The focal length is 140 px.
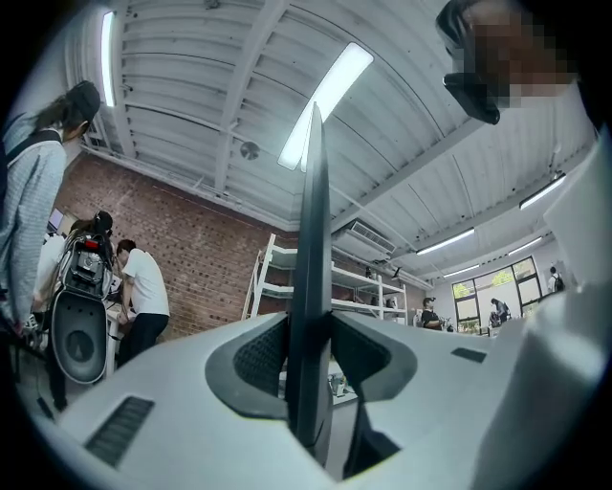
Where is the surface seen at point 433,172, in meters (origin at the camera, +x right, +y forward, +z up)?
(1.702, 1.443, 0.953)

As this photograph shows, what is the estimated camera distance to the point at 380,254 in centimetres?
288.8

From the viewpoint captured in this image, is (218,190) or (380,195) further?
(218,190)

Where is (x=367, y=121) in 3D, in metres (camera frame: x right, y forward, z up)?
(0.627, 1.149, 1.260)

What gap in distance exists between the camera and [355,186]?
6.287ft

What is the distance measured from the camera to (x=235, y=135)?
1.217 meters

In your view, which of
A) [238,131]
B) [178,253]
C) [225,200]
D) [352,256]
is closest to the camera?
[238,131]

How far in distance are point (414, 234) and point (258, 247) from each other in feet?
10.114

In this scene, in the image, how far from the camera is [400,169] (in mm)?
1548

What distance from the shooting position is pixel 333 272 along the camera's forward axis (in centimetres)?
198.3

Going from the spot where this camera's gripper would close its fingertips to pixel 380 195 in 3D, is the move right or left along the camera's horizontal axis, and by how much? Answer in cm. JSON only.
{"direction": "right", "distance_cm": 98.4}

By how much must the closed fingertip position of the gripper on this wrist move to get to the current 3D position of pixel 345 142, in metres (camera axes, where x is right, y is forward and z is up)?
(0.431, 1.285, 1.196)

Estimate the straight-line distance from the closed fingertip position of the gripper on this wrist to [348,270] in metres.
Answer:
3.020

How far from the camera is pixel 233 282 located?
178.8 cm

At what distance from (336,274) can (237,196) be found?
6.981ft

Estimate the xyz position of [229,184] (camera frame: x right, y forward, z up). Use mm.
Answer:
(-1287, 2131, 990)

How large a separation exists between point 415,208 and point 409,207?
11.8 centimetres

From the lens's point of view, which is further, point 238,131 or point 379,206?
point 379,206

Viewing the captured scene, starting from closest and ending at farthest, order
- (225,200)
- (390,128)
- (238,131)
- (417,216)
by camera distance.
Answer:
(390,128) → (238,131) → (225,200) → (417,216)

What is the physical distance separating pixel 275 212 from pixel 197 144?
171.4 centimetres

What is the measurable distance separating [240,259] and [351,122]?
2.175m

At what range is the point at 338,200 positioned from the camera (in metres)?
2.202

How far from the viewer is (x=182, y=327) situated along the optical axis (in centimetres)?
125.1

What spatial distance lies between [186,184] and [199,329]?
2107 mm

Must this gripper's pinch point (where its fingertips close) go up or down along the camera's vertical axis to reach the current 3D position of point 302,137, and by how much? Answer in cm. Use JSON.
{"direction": "up", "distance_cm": 97.3}

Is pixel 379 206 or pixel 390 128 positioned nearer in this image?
pixel 390 128

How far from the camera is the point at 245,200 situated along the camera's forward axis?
244.4cm
